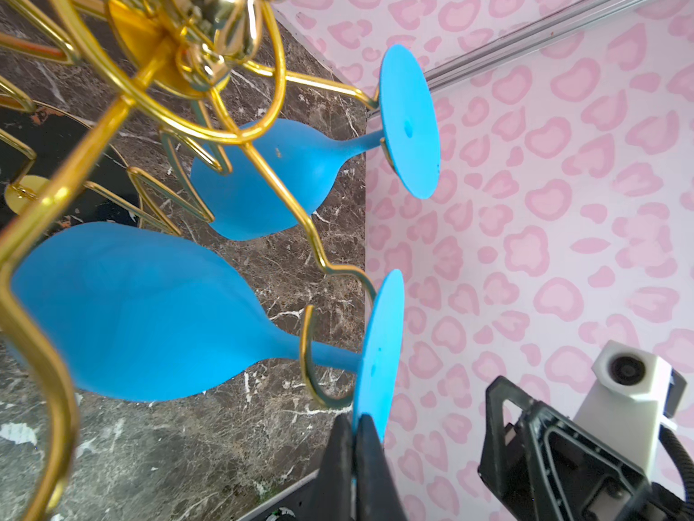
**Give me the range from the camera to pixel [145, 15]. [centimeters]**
8.2 centimeters

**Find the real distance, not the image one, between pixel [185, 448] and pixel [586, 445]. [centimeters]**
38.6 centimeters

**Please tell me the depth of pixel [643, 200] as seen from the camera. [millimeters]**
472 millimeters

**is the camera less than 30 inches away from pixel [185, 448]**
yes

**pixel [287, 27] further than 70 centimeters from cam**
no

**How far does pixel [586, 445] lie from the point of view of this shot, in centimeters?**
17.7 centimeters

